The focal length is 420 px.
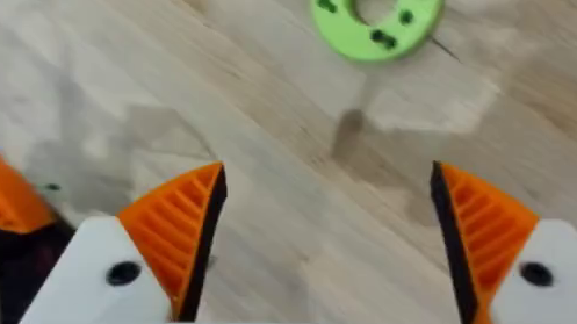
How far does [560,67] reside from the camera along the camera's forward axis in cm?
26.4

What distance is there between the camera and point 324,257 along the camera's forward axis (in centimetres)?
37.2

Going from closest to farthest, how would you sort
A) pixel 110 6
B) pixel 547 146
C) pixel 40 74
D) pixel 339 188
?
pixel 547 146
pixel 339 188
pixel 110 6
pixel 40 74

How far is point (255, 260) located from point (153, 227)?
242 mm

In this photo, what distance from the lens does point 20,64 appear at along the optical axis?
47.3 cm

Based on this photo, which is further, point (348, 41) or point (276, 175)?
point (276, 175)

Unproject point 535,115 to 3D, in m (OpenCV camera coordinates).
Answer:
(0.168, -0.032, 0.276)

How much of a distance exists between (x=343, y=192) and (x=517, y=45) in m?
0.168

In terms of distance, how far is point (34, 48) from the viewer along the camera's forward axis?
459 mm

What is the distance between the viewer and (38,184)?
19.77 inches

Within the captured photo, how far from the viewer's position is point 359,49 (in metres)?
0.297

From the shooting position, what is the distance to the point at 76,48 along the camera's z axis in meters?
0.435

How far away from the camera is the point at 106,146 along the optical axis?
447 millimetres

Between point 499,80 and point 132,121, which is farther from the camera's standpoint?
point 132,121

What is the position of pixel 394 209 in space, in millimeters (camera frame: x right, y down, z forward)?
(85, 38, 335)

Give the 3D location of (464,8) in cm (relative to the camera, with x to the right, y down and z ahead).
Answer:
(12.0, -10.4, 28.0)

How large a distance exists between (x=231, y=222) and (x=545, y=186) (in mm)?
265

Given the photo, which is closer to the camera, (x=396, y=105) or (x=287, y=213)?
(x=396, y=105)

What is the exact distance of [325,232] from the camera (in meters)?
0.366

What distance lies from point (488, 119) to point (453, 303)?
0.500ft

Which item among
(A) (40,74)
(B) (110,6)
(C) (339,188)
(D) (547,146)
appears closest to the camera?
(D) (547,146)

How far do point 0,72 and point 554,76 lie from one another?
53.5 centimetres

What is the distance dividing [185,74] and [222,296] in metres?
0.219
